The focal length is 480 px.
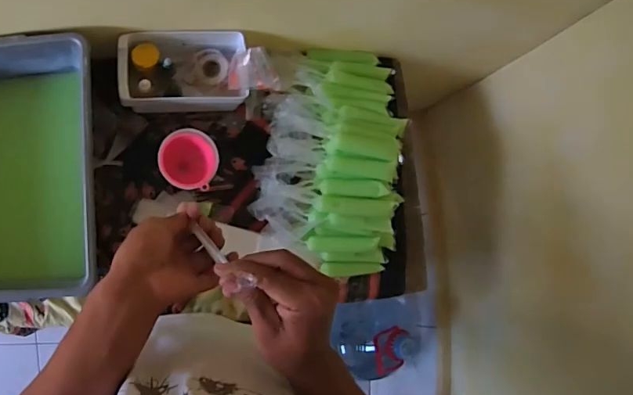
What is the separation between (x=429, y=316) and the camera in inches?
52.30

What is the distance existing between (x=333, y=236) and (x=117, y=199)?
0.357 m

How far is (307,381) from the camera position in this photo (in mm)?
428

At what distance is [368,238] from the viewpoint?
0.810 meters

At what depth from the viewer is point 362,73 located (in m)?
0.861

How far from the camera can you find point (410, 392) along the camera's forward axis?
1.367 m

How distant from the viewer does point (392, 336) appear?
113.5cm

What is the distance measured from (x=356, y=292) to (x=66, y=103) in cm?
59.8

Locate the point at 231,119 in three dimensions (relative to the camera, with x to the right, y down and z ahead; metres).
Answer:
(-0.140, -0.131, 0.799)

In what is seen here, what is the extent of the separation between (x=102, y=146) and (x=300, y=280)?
473 mm

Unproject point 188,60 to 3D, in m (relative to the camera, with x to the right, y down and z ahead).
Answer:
(-0.204, -0.231, 0.763)

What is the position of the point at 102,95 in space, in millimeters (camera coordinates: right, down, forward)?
(-350, -178, 740)

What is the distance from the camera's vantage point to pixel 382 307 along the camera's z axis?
1.430m

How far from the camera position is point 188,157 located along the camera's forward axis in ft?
2.352

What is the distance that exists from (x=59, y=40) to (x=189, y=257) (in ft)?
1.360

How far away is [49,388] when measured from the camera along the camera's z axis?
340 mm
